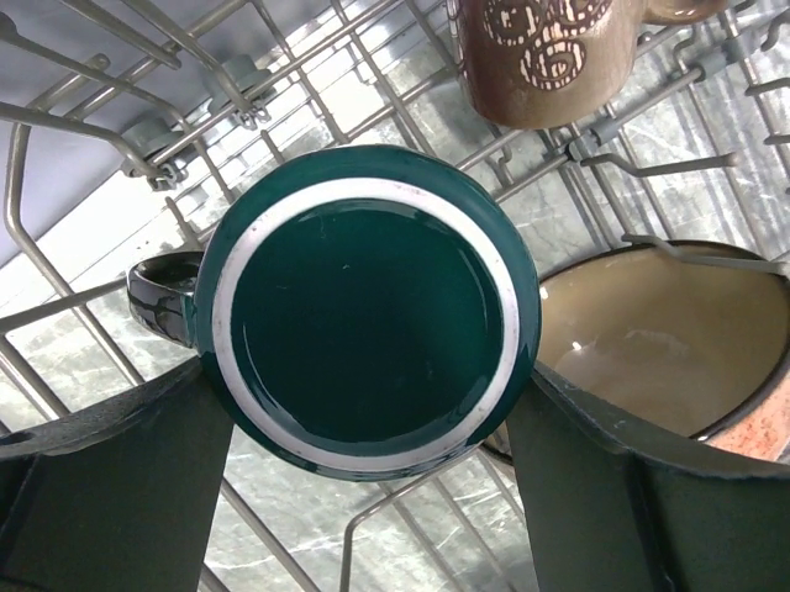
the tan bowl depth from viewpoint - 24.3 cm
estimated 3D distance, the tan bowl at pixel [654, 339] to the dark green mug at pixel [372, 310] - 18.7 cm
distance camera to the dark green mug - 11.8 cm
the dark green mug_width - 8.3 cm
